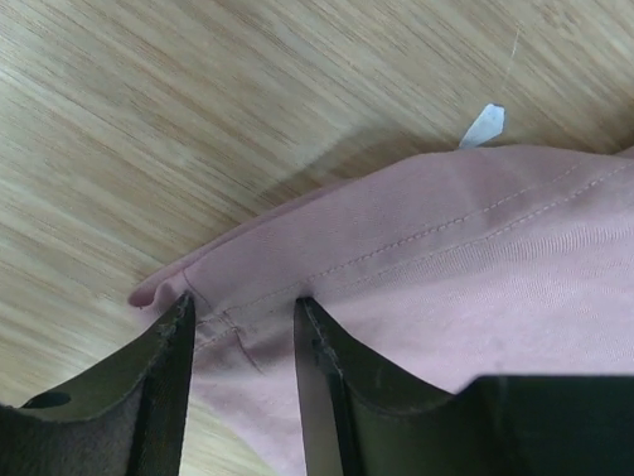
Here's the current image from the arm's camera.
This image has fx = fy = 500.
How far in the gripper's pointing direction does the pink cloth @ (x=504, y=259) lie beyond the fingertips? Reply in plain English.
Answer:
To be level with the pink cloth @ (x=504, y=259), the gripper must still advance 10 millimeters.
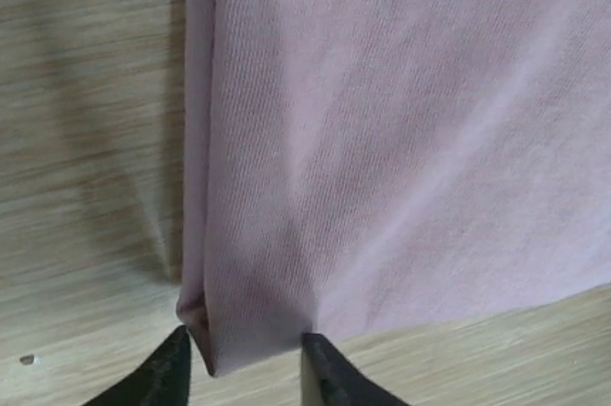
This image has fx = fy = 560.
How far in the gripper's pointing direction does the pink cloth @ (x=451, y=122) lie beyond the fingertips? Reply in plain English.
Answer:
To be level with the pink cloth @ (x=451, y=122), the gripper must still advance 27 millimeters.
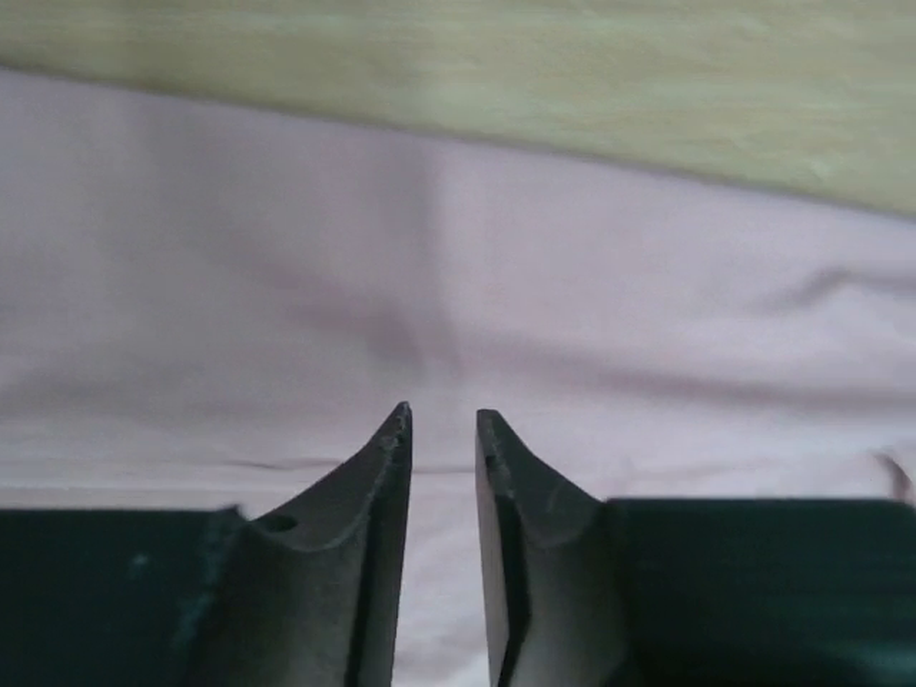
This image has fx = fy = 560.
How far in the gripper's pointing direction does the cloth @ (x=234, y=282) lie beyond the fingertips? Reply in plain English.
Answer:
To be level with the cloth @ (x=234, y=282), the gripper must still advance 37 millimeters.
